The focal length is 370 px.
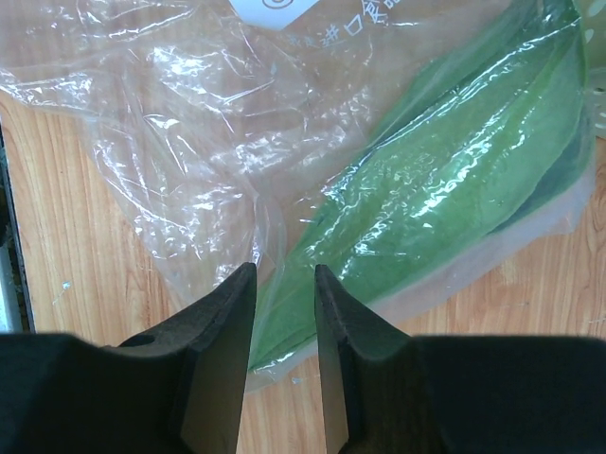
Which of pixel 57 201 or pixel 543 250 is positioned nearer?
pixel 57 201

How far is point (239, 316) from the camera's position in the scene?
102mm

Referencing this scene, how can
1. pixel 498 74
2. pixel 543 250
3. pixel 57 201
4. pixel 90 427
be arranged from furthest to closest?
pixel 543 250
pixel 57 201
pixel 498 74
pixel 90 427

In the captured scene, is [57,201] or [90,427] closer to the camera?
[90,427]

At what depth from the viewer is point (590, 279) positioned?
0.262 metres

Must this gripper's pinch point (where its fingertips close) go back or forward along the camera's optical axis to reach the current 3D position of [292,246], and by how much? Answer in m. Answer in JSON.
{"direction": "forward", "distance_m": 0.069}

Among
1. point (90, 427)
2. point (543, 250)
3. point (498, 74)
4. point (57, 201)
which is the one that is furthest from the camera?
point (543, 250)

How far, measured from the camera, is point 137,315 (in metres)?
0.211

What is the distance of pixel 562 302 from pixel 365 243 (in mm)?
192

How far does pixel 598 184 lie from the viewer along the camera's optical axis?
24.8cm

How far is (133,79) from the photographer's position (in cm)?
18.7

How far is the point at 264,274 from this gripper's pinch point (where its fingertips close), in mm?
63

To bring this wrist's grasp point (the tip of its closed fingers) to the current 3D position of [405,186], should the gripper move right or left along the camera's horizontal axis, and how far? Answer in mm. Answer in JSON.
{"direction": "right", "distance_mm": 52}

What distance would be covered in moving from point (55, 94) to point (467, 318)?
278 millimetres

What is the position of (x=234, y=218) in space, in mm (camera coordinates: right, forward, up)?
(-37, 210, 3)

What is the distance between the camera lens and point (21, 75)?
179 millimetres

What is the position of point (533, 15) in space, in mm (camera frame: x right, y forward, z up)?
(91, 143, 82)

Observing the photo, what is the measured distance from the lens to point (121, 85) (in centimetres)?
18.7

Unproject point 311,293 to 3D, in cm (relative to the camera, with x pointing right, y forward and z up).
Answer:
(0.5, 17.8, -3.3)

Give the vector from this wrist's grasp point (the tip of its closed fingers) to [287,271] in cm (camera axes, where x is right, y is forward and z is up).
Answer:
(0.0, 3.4, -0.4)

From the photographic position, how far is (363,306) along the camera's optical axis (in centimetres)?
9.8

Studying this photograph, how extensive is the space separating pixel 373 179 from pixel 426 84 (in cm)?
6.6

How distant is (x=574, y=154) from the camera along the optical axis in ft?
0.527

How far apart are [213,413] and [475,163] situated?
0.456ft

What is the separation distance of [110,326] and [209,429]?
0.539ft

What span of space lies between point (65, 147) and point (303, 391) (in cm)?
20.0
